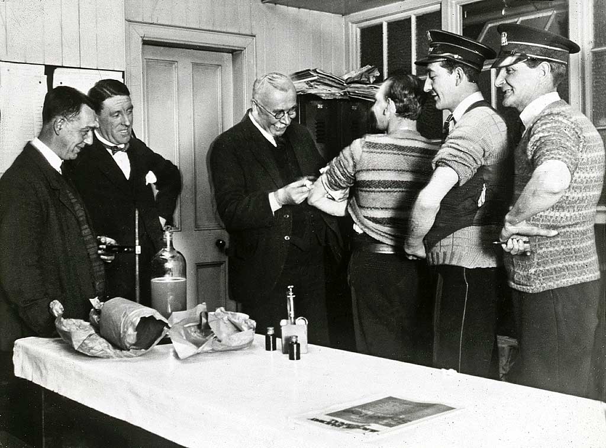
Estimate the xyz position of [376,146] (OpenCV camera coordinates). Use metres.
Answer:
(0.34, -0.36, 3.05)

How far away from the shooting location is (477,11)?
338cm

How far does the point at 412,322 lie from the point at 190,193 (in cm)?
163

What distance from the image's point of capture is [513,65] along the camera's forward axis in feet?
8.74

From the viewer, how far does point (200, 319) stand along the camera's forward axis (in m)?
2.21

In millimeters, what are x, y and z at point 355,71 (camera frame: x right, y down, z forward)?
(316, -908, 3951)

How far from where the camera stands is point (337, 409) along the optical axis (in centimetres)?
149

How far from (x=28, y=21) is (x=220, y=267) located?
1.75 meters

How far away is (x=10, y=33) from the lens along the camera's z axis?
3094 millimetres

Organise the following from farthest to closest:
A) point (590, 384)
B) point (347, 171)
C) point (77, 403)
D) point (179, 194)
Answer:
1. point (179, 194)
2. point (347, 171)
3. point (590, 384)
4. point (77, 403)

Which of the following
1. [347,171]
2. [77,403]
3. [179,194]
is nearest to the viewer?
[77,403]

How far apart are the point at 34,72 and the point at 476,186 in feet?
7.03

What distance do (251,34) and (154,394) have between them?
276 cm

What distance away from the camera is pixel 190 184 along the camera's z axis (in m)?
4.04

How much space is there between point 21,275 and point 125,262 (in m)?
1.02

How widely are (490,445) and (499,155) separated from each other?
1.72 m

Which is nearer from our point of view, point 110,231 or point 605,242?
point 605,242

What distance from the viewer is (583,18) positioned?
9.35 feet

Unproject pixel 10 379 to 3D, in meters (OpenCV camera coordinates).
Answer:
(-1.23, 0.65, 2.78)

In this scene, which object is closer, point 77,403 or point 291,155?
point 77,403

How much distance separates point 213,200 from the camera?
411cm

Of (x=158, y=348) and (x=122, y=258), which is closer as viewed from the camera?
(x=158, y=348)

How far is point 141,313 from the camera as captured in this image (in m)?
2.12
